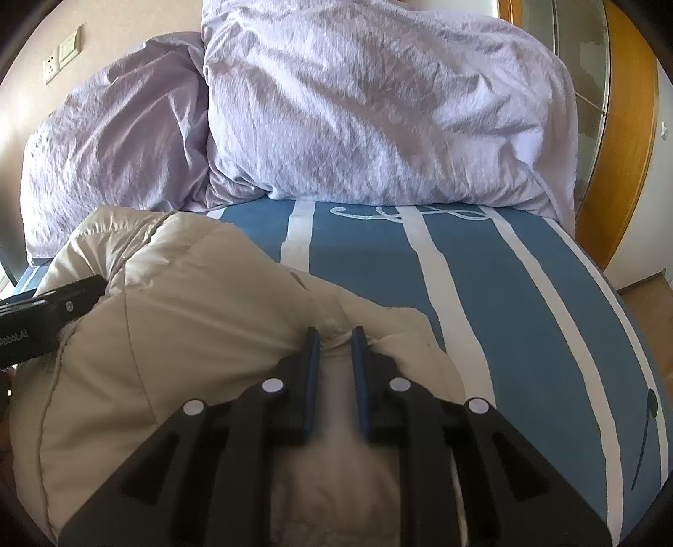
**From the camera, how far is the blue striped bed at (505,295) in centimeters?**
about 20.2 centimeters

**Let me know the depth of the surface at (297,437). Measure in centimeters.**
about 6.0 centimeters

**How far does the surface at (367,206) lie from the point of view of this shot in centimeters?**
about 31.5 centimeters

**Can you measure the surface at (183,181) to the blue striped bed at (505,295) in centimeters?**
about 42.2 centimeters

**please estimate depth for the surface at (206,240)
Measure in centimeters.**
about 14.6 centimeters

**depth of the surface at (176,275) relative to the surface at (418,446), how much more
Measure in centimeters.**
about 7.3 centimeters

**Could you estimate how far the surface at (183,181) is from the camera in centimeters?**
about 31.0 centimeters

